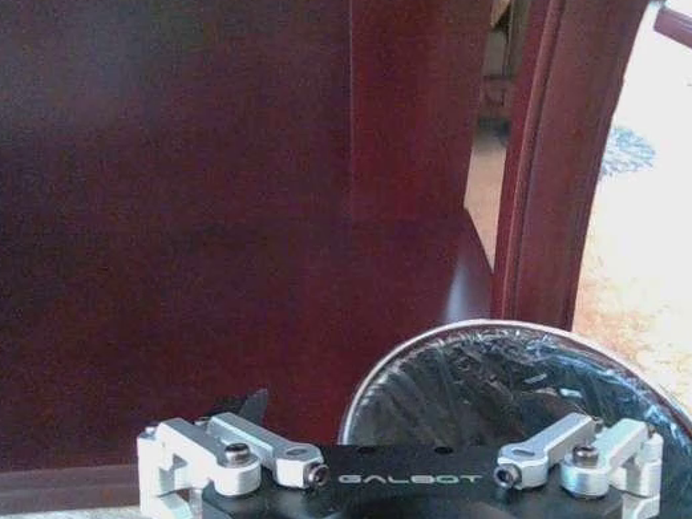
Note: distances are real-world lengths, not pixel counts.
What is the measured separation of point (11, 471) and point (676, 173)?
123.2cm

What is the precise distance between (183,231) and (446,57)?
0.469 metres

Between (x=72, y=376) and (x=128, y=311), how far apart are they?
115mm

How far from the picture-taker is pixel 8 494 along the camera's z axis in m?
0.530

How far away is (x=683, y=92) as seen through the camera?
144.6 cm

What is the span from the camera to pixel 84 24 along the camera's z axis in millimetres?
670

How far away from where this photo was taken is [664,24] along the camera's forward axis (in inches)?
74.77

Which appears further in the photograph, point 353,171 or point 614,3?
point 353,171

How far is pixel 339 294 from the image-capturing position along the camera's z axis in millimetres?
707

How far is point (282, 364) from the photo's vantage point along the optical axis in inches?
24.04

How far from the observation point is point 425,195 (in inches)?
32.19

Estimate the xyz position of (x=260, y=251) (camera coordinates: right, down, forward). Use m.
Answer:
(-0.127, -0.011, 0.788)

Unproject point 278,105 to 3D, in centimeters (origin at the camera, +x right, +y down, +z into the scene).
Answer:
(-9.3, -21.4, 73.6)

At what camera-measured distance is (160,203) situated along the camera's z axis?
80.7 cm

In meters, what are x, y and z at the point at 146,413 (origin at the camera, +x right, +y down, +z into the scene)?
(-0.214, 0.166, 0.559)

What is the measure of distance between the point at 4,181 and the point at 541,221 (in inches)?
29.49

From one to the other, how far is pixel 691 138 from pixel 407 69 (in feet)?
2.913

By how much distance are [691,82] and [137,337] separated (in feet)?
5.454

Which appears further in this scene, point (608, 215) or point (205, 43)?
point (608, 215)

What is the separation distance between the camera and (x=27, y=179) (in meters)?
0.775

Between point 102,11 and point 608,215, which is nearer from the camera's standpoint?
point 102,11

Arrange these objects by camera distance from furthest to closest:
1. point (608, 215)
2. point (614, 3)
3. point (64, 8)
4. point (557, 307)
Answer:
point (608, 215), point (64, 8), point (557, 307), point (614, 3)

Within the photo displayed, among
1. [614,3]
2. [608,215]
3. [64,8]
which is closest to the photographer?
[614,3]
